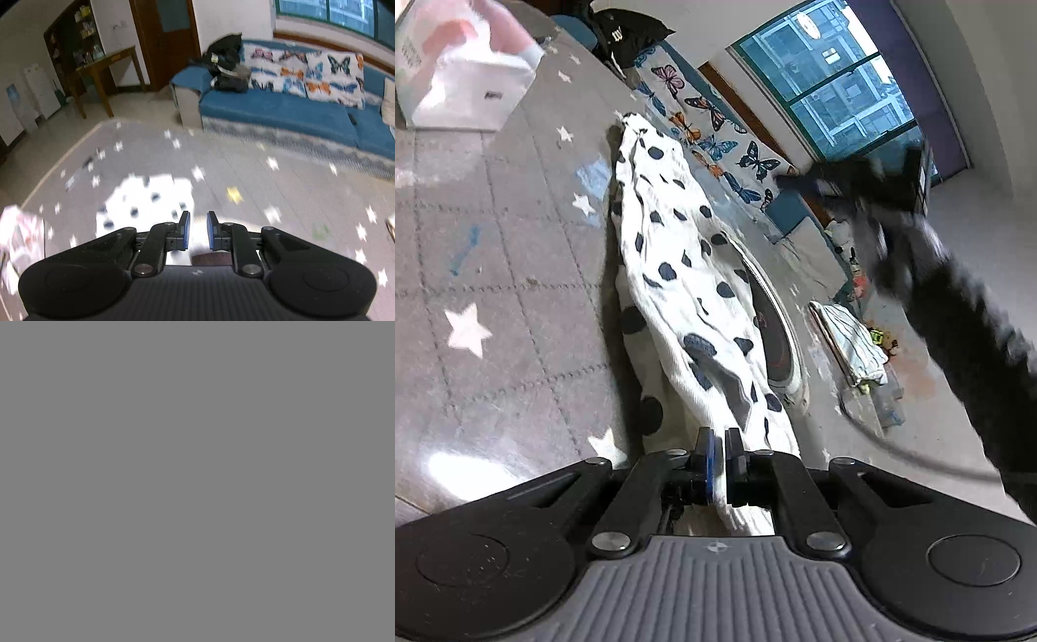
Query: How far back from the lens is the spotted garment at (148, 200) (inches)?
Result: About 13 inches.
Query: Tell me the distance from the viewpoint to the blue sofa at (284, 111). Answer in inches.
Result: Close to 42 inches.
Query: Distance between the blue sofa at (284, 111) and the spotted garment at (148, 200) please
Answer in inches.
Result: My estimate is 43 inches.
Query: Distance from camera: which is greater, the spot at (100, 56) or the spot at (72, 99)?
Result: The spot at (72, 99) lies farther out.
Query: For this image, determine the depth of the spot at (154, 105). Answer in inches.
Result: Estimated at 86 inches.
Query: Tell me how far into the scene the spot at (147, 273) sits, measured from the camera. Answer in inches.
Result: 2 inches from the camera.
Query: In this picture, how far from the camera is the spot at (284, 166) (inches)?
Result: The spot at (284, 166) sits about 14 inches away.
